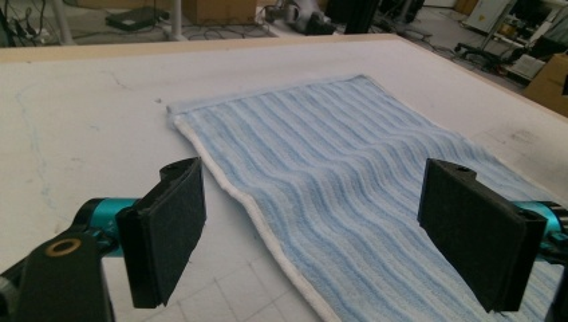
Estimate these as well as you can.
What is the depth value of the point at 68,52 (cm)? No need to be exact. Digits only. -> 30
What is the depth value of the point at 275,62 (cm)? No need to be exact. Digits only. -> 37
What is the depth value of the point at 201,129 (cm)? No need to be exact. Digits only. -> 24
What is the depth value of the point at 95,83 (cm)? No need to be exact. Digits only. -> 26
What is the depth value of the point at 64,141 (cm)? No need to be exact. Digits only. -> 20
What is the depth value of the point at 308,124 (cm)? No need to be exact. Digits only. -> 28
